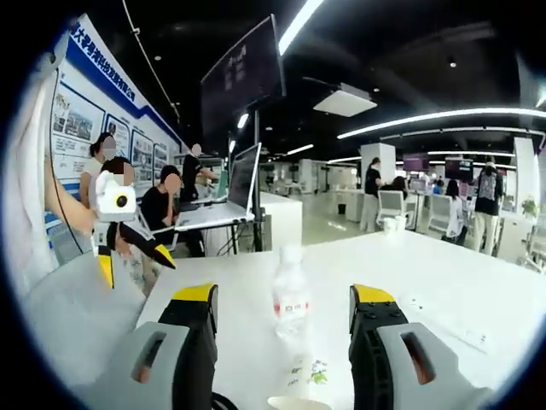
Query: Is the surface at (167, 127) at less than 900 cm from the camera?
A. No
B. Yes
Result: B
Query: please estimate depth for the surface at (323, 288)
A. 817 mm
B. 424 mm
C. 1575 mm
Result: B
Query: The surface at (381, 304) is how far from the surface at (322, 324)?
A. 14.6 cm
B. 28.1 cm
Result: B
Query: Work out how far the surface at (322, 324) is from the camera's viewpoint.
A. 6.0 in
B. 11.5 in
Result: B
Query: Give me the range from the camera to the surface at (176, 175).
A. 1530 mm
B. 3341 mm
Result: A
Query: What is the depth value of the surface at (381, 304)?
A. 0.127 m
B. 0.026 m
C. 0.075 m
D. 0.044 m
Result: C
